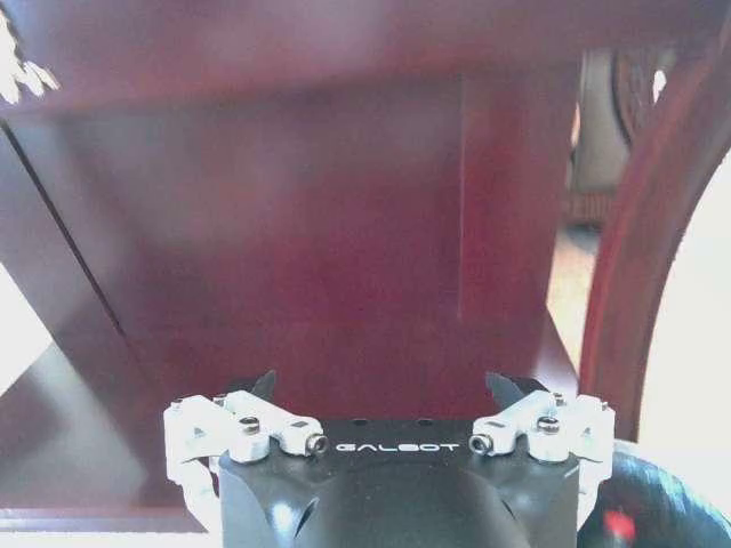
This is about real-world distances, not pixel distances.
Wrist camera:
(1) Kindly provide the distance between the spot at pixel (634, 505) and the spot at pixel (690, 112).
Solution: 44.0cm
(2) Is the spot at pixel (690, 112) more than 80cm from where the picture was taken? (Y/N)
Solution: N
(3) Distance of the spot at pixel (634, 505) from the lens?
Solution: 52.4cm
